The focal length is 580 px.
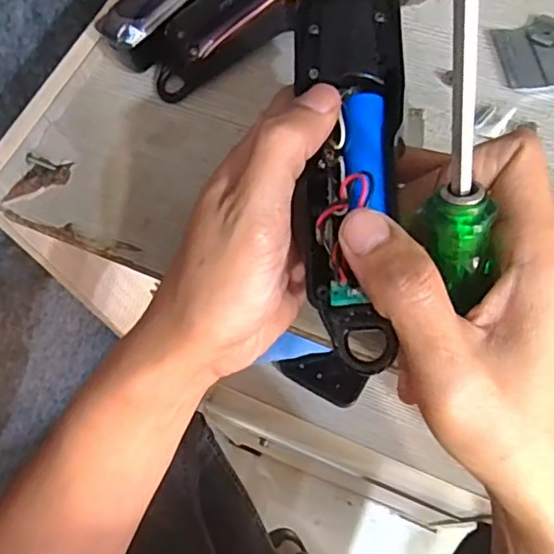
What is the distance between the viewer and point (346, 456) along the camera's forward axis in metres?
0.78

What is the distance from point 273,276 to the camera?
223mm

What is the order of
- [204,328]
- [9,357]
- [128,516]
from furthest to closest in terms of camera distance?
[9,357]
[128,516]
[204,328]

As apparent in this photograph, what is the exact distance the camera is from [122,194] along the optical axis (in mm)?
326

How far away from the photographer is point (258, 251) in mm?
217

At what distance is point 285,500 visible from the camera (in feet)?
3.65

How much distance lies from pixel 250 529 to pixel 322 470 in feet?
1.35

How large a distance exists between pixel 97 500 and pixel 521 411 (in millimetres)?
198

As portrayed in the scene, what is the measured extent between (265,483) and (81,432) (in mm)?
923

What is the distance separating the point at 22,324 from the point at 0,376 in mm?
54

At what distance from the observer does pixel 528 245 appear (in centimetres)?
19.5

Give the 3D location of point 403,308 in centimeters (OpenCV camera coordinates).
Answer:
(4.1, 1.0, 18.5)

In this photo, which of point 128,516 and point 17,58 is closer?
point 128,516

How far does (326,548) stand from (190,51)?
3.233 ft

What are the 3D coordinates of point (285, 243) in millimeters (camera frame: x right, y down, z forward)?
(3, -13, 221)

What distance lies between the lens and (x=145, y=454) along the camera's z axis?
0.28 metres

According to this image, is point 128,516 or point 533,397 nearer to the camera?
point 533,397

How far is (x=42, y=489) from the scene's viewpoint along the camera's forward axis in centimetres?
27.4

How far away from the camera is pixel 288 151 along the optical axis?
0.21 m

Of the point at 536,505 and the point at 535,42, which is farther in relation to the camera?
the point at 535,42

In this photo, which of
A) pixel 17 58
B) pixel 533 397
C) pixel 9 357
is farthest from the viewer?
pixel 9 357

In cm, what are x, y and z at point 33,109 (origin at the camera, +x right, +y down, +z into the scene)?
(-14.1, -9.7, 34.0)

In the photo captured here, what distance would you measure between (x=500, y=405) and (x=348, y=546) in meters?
0.98
